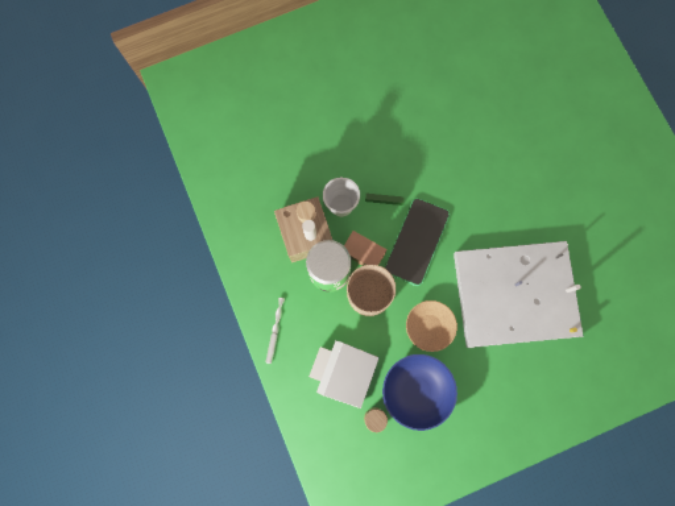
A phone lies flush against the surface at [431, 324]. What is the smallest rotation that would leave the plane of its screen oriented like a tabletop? 0 deg.
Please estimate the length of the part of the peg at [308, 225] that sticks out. 65 mm.
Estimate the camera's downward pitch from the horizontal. 79 deg.
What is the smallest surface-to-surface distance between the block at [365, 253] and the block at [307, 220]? 16 mm.
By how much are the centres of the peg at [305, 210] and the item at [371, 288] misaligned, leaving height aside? 175 mm.
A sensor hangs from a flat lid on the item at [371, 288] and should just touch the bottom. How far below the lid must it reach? 73 mm.
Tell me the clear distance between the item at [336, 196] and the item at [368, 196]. 21 mm.
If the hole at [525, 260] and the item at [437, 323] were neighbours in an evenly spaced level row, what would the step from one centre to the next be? 208 mm.
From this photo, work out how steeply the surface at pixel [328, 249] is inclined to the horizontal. 2 deg.
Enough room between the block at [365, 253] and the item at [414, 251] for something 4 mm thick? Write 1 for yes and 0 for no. 1
